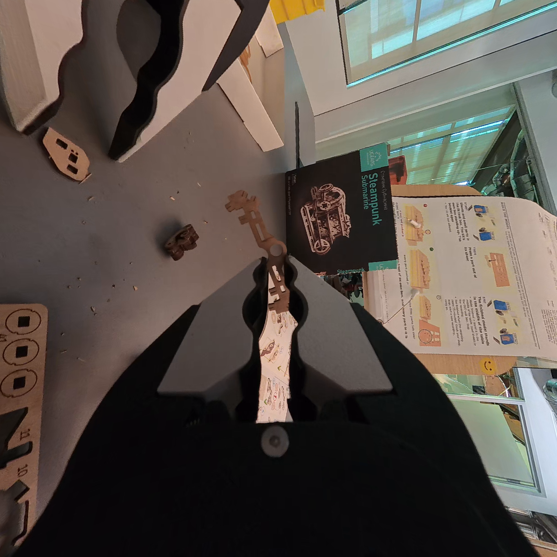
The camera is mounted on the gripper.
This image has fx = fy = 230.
Query: Camera distance of the spot at pixel 91,150?
A) 9.1 inches B) 16.2 inches C) 5.2 inches
Result: C)
Query: Has the spot at pixel 302,340 got more than 2 inches of space between it and the camera?
A) No B) Yes
Result: B)
Query: Please tell me the depth of the spot at pixel 448,383 as seen from the camera.
A) 39.9 inches B) 59.5 inches C) 132.3 inches D) 88.7 inches
Result: C)
Query: the spot at pixel 376,26 vs the spot at pixel 64,42, which is further away
A) the spot at pixel 64,42 B) the spot at pixel 376,26
Result: B)
Query: The spot at pixel 404,357 to the spot at pixel 448,383, how far?
A) 170.6 inches B) 272.9 inches
Result: A)
Query: From where this photo was taken, how far away is the spot at pixel 404,357?
A) 2.9 inches B) 5.0 inches
Result: A)
